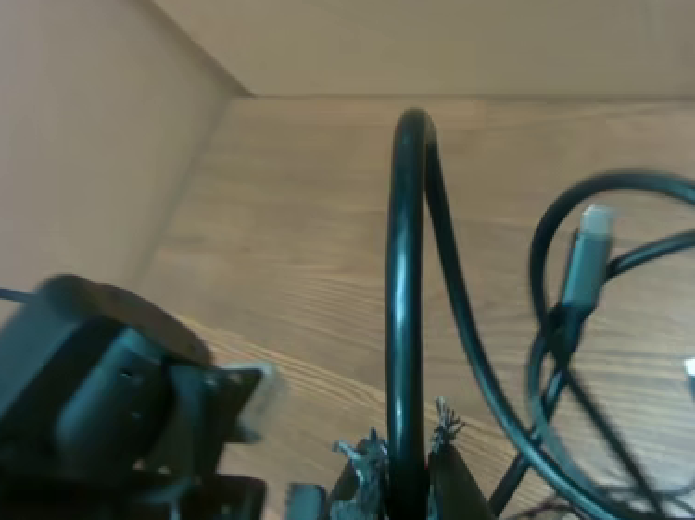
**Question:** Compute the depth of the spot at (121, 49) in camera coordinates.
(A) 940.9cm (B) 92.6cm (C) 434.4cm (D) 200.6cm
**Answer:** (B)

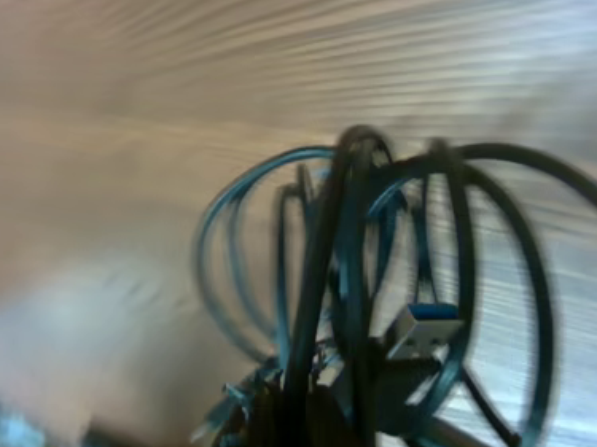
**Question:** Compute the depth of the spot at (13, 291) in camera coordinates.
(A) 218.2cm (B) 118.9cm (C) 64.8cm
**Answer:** (C)

